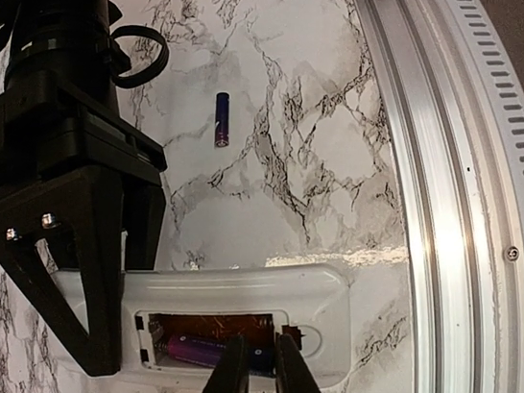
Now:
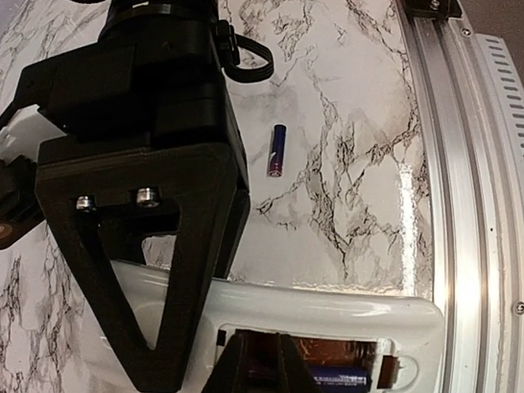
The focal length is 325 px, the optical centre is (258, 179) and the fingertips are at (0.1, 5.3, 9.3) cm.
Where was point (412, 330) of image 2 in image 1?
[308, 298]
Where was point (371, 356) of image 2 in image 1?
[273, 326]
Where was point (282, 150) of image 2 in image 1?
[226, 118]
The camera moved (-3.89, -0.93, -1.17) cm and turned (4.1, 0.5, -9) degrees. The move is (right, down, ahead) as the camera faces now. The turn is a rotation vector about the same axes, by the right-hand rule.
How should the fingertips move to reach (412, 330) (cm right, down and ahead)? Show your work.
Match in image 1: (308, 298)
Lens distortion: too large to triangulate
Estimated depth ≈ 8.8 cm
Right of the camera ≈ 4.9 cm
Down from the camera ≈ 4.8 cm
Offset = (right, down, depth) − fingertips = (4.9, 4.8, 8.8) − (0.1, 5.3, 9.3) = (4.8, -0.5, -0.5) cm
Between the fingers? maybe
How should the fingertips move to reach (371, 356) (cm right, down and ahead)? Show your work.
Match in image 1: (273, 326)
Lens distortion: too large to triangulate
Estimated depth ≈ 8.8 cm
Right of the camera ≈ 3.6 cm
Down from the camera ≈ 5.6 cm
Offset = (right, down, depth) − fingertips = (3.6, 5.6, 8.8) − (0.1, 5.3, 9.3) = (3.5, 0.3, -0.5) cm
Between the fingers? maybe
